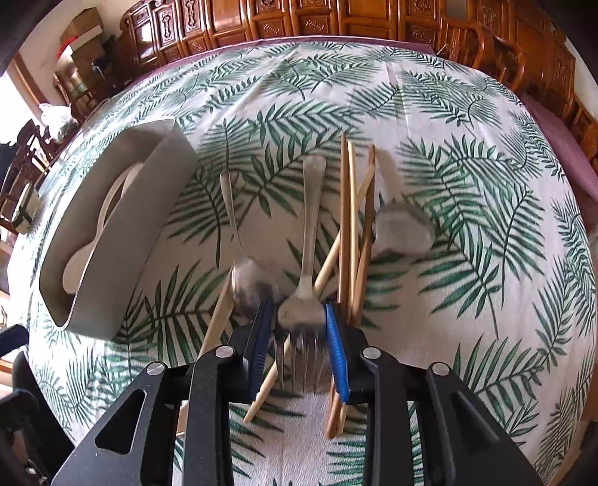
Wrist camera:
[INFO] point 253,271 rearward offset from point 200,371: 63 mm
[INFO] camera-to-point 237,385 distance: 67 mm
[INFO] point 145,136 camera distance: 190 mm
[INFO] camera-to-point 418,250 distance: 138 mm
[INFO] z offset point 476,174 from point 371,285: 20 mm
